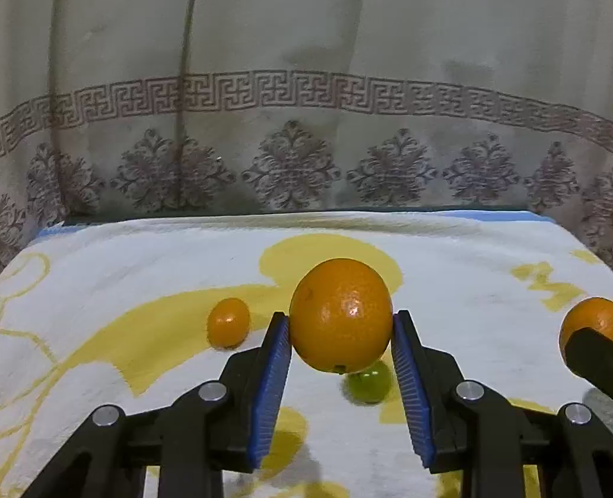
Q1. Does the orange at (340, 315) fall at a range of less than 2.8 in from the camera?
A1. no

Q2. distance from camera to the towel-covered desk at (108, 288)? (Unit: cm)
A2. 33.9 cm

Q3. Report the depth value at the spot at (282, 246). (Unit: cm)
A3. 43.4 cm

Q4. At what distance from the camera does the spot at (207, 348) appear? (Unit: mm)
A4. 299 mm

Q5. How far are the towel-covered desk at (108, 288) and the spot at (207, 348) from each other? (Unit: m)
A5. 0.134 m

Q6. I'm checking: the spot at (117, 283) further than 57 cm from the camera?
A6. no

